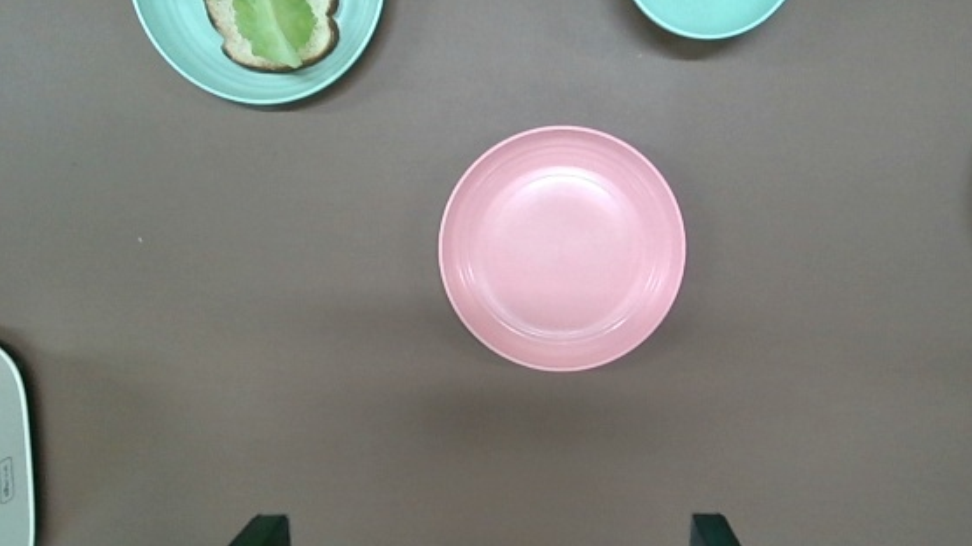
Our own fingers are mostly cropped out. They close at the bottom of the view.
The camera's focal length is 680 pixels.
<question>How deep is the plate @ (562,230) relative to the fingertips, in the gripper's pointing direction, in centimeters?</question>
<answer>40.5 cm</answer>
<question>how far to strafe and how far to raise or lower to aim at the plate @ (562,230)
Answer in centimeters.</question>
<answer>3.2 cm right, 6.3 cm up</answer>
